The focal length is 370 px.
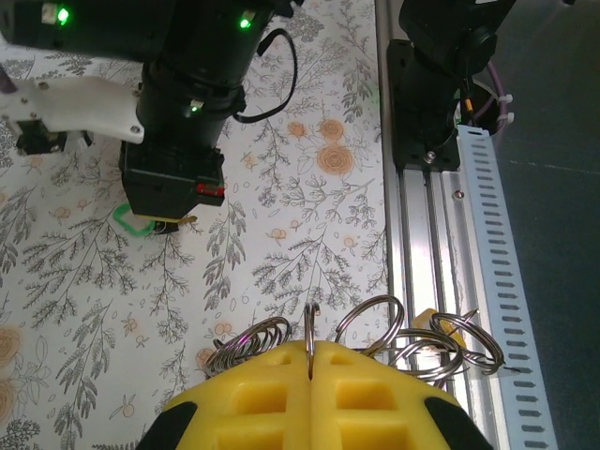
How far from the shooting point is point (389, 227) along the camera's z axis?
0.363m

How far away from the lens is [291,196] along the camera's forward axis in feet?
1.206

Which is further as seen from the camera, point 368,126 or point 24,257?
point 368,126

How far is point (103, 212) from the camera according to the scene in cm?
34.3

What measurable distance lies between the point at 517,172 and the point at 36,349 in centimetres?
49.4

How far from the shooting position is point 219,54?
19.1 cm

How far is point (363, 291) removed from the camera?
33.1cm

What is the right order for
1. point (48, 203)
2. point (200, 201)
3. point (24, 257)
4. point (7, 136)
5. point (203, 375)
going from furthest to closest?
point (7, 136) > point (48, 203) > point (24, 257) > point (203, 375) > point (200, 201)

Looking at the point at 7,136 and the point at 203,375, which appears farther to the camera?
the point at 7,136

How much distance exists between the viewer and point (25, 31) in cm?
14.5

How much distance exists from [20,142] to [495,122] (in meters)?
0.466

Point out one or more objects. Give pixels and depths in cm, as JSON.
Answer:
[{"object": "aluminium rail", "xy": [427, 234], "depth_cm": 36.2}, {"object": "green key tag", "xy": [129, 222], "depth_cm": 33.9}]

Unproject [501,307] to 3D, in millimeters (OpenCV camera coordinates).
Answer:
(183, 75, 335)

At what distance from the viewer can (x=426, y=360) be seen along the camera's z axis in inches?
12.08

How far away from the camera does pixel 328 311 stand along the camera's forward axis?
32.0cm

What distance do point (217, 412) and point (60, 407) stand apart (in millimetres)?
287

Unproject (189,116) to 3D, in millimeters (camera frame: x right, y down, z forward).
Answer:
(-68, -65, 219)

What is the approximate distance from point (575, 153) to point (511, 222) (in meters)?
0.141
